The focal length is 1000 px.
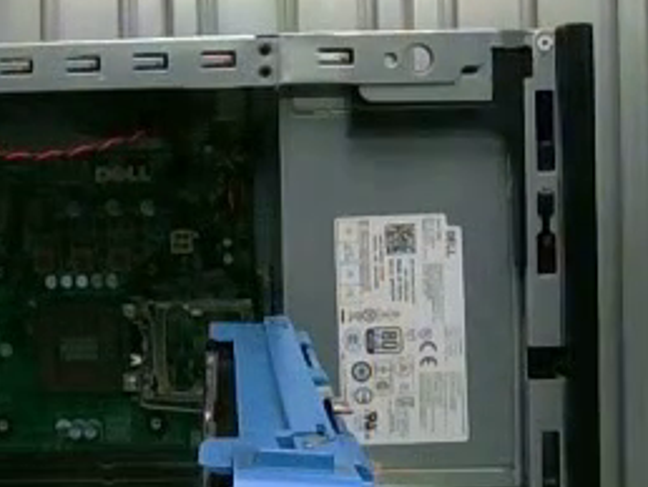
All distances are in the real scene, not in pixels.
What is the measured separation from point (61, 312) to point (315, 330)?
181mm

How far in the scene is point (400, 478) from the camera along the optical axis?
1.132ft

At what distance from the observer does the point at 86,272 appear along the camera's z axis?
47.0 cm

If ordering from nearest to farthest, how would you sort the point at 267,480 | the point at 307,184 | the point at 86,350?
the point at 267,480
the point at 307,184
the point at 86,350

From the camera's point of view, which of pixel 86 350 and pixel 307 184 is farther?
pixel 86 350

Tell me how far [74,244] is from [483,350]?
0.710 feet

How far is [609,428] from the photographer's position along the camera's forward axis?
20.19 inches

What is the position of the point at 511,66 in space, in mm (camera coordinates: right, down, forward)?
(60, -58, 326)

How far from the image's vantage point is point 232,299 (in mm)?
471

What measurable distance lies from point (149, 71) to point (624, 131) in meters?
0.276

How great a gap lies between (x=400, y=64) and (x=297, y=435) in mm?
184

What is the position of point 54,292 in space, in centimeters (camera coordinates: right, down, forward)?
(-13.0, 2.4, 47.1)

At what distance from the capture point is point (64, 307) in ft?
1.546

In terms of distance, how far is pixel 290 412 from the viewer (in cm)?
17.4

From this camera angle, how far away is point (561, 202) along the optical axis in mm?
331

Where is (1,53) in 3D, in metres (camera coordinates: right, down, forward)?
(-0.104, -0.061, 0.309)

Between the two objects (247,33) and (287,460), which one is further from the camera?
(247,33)

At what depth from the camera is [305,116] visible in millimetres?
333

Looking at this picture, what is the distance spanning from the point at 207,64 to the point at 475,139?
0.305 ft

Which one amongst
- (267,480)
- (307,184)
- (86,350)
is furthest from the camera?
(86,350)

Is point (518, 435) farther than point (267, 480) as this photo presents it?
Yes

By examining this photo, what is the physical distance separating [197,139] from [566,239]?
200mm

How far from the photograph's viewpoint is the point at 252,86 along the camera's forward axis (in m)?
0.320
